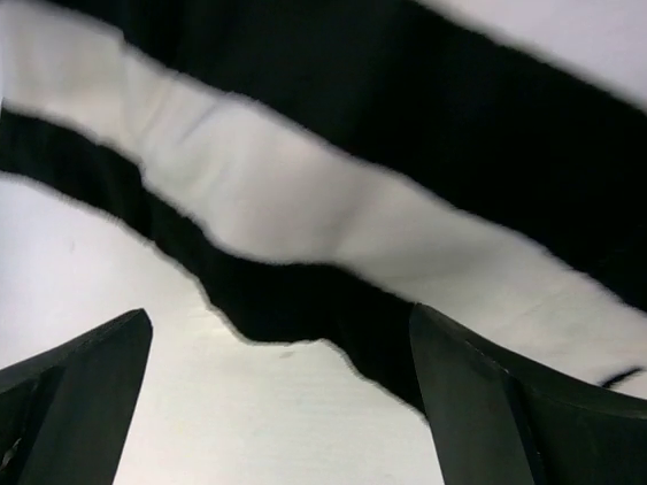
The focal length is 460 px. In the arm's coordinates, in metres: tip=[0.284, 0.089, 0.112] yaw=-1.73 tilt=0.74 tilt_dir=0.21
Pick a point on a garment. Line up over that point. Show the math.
Garment: pixel (347, 152)
Where the gripper would land: (335, 268)
Offset right in the picture ~ 0.008 m
Offset up in the picture ~ 0.055 m
Picture right, in the arm's axes = (cos(yaw), sin(yaw)) = (cos(-1.73), sin(-1.73)) = (-0.159, -0.987)
Picture up, in the arm's axes = (-sin(yaw), cos(yaw)) = (0.987, -0.159)
Move = offset right * picture right + offset up * picture up = 0.008 * (-0.159, -0.987) + 0.055 * (0.987, -0.159) = (0.053, -0.017) m
Target = tip + move = (0.284, 0.089) + (0.053, -0.017) = (0.337, 0.072) m
Length of the move = sqrt(0.053**2 + (-0.017)**2) = 0.056 m
Already lined up (within 0.02 m)? 0.056 >= 0.02, so no
